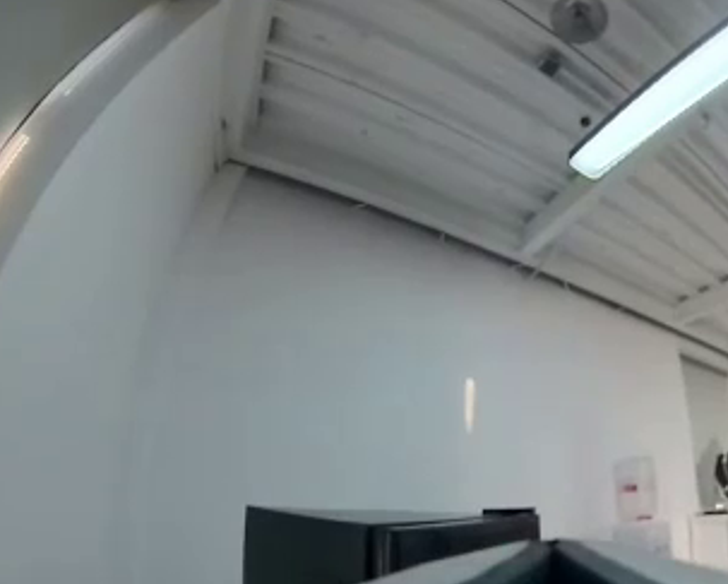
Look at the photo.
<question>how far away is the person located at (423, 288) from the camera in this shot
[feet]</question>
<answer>No person visible</answer>
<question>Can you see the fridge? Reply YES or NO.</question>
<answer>YES</answer>
